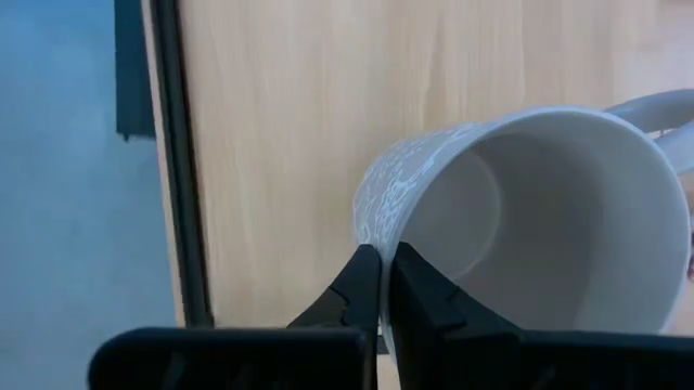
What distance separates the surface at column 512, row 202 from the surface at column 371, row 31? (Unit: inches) About 4.9in apart.
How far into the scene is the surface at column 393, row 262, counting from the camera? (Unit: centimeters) Estimated at 9.0cm.
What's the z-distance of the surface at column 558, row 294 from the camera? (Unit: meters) About 0.143m.
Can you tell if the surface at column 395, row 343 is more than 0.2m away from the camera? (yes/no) No
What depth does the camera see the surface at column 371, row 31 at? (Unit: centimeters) Estimated at 20.5cm.
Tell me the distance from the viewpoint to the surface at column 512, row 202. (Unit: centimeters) Roughly 16.3cm from the viewpoint.
